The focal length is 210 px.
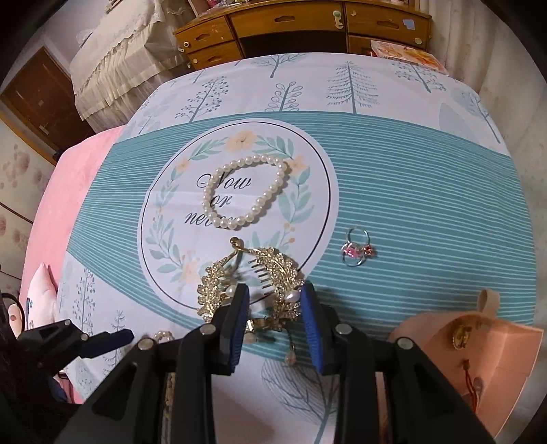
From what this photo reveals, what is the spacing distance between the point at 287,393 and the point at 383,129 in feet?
0.786

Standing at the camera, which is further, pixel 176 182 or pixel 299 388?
pixel 176 182

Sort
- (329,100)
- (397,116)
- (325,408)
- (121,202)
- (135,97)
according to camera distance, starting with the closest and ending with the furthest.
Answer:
(325,408) < (397,116) < (329,100) < (121,202) < (135,97)

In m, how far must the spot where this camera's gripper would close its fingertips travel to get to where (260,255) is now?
0.032

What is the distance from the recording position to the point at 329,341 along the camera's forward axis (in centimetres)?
7.4

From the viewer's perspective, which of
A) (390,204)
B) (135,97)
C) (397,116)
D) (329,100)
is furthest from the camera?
(135,97)

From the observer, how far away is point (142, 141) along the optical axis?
262mm

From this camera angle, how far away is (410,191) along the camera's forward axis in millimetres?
141

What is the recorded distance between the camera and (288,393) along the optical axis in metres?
0.113

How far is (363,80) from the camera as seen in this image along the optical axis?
19.8 centimetres

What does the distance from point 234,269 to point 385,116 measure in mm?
209

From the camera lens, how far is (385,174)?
5.93 inches

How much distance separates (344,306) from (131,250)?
21.3 cm

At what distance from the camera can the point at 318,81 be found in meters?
0.212

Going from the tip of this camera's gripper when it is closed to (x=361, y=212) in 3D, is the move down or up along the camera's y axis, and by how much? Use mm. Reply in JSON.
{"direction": "up", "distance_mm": 53}

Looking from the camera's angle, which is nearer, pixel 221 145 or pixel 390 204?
pixel 390 204

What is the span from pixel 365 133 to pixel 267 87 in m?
0.150

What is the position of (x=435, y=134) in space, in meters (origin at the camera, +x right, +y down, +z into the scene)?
(0.168, -0.105, 0.151)

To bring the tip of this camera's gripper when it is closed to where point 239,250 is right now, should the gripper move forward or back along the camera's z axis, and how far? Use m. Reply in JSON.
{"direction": "forward", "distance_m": 0.027}

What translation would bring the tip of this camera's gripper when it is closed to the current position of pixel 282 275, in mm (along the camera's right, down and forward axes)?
(4, -9, 11)

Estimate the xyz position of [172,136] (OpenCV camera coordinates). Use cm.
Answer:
(-14.0, -13.4, 23.8)

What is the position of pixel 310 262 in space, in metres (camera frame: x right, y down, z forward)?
(0.025, 0.019, 0.142)

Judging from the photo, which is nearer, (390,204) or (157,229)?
(390,204)

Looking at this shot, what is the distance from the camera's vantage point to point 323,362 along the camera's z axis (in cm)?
6.7

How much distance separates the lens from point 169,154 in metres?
0.224

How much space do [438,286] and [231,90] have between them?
0.333 metres

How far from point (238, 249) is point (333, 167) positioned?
10.2 centimetres
